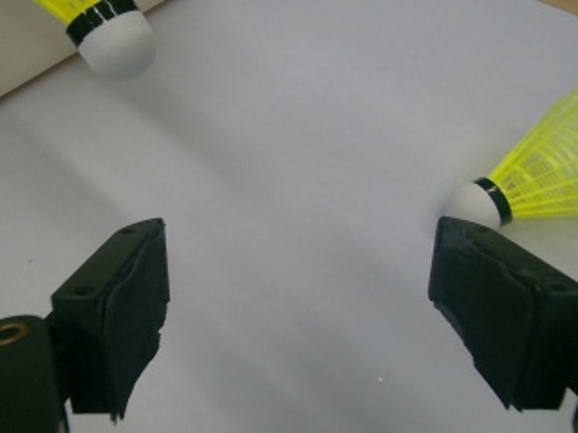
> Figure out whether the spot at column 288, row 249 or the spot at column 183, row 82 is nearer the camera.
The spot at column 288, row 249
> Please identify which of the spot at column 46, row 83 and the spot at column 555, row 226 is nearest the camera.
The spot at column 555, row 226
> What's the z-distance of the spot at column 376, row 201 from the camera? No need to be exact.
216 mm
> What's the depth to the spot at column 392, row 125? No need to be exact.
245 mm
